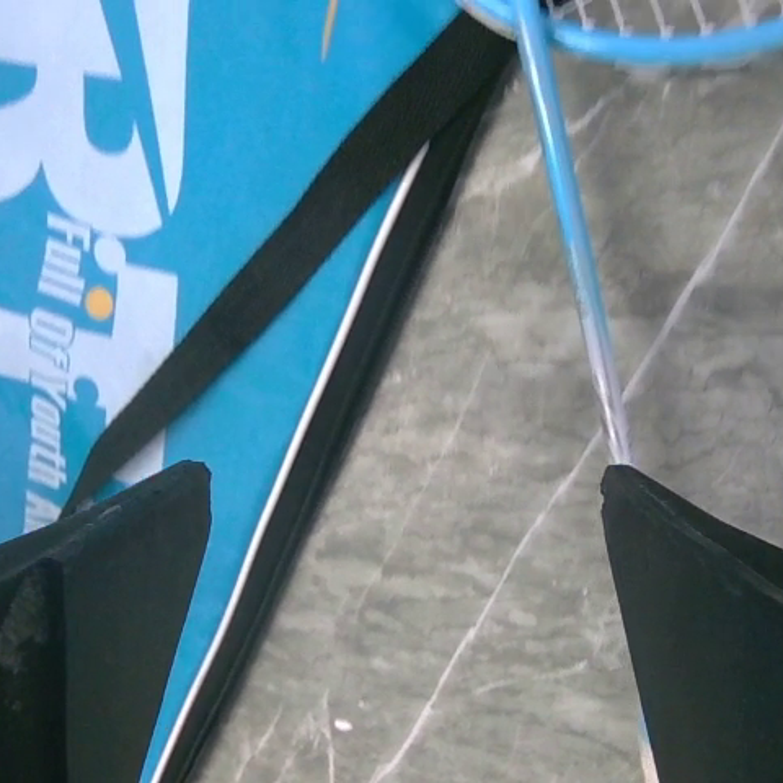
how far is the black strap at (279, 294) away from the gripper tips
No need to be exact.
11 centimeters.
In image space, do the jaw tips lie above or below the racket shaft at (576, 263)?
Below.
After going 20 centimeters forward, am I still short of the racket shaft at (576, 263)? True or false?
False.
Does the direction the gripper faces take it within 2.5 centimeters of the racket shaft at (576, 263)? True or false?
False.
